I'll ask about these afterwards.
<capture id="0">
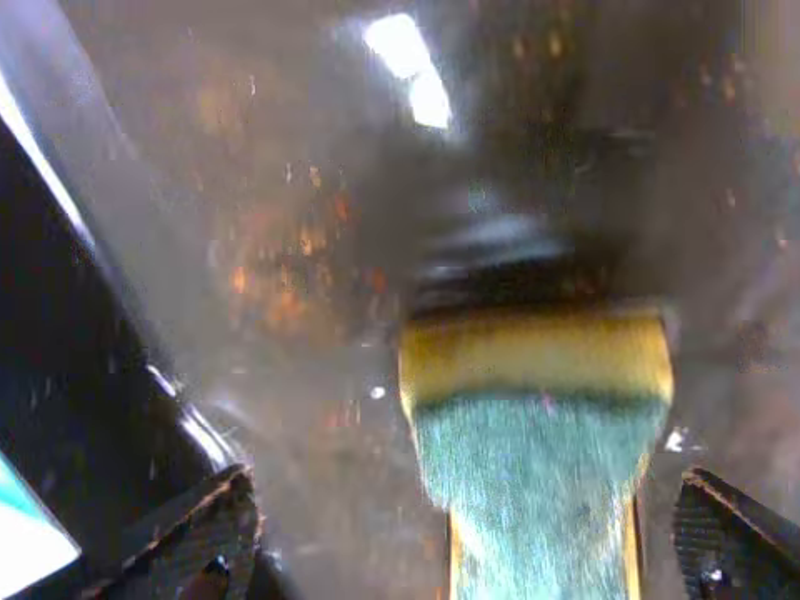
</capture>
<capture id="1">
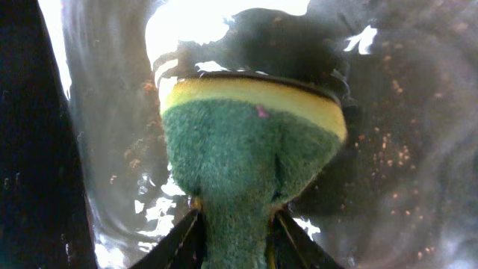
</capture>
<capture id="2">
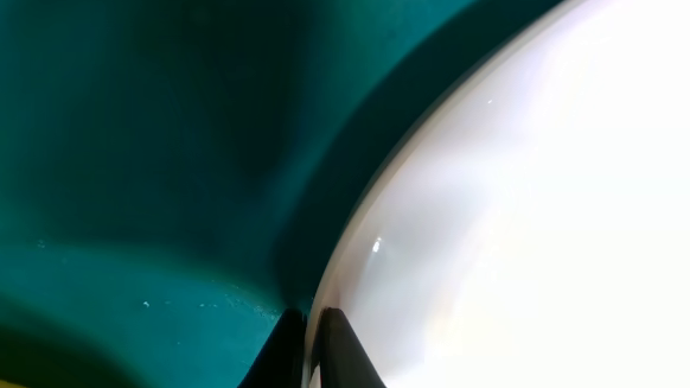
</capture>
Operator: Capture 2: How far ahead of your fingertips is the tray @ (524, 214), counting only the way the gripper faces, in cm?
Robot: 1.2 centimetres
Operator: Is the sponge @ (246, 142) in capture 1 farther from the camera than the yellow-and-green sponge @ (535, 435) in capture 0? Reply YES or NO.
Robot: NO
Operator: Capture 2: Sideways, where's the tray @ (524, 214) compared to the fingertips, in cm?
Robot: 5.4 centimetres right
